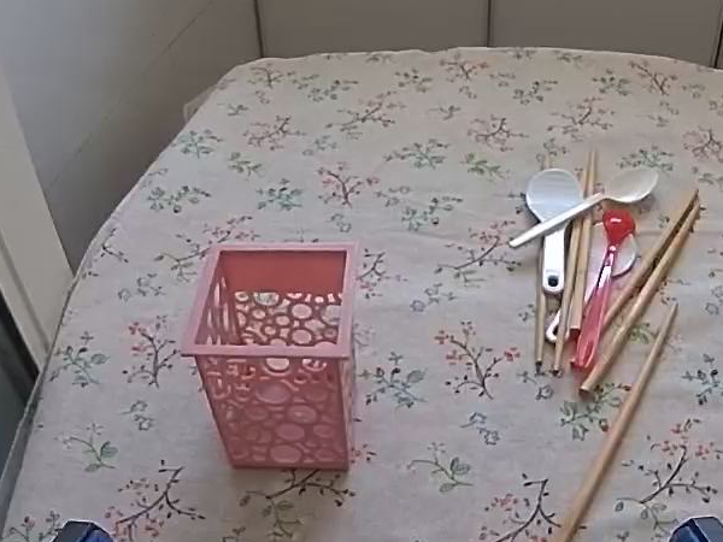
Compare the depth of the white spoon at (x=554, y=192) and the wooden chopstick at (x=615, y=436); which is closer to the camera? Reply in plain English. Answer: Looks like the wooden chopstick.
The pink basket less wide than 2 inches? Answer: no
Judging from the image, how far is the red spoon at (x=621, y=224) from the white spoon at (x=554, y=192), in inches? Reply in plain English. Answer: They're about 2.3 inches apart.
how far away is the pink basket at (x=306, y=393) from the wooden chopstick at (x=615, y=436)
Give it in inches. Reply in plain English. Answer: Approximately 7.0 inches.
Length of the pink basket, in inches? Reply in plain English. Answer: 4.7 inches.
